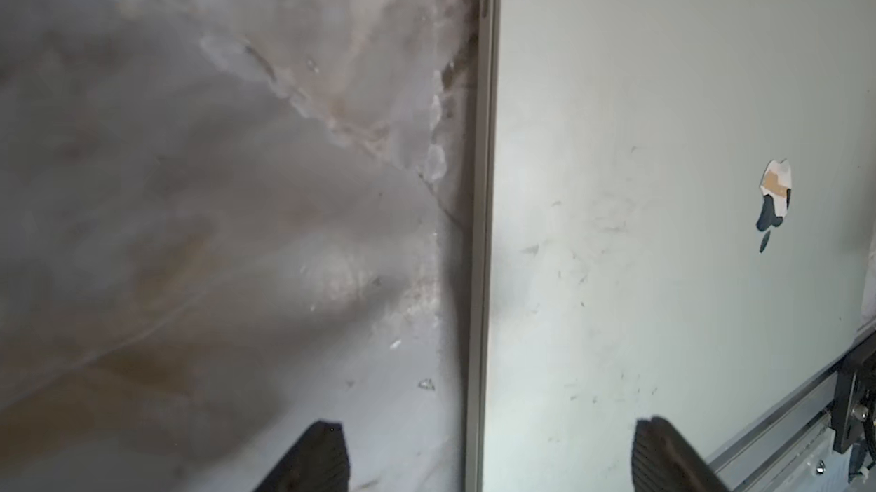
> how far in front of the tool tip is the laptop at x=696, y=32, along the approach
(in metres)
approx. 0.107 m
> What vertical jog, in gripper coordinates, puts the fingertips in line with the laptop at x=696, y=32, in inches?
2.2 in up
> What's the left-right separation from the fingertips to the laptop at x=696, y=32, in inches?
2.8 in to the right
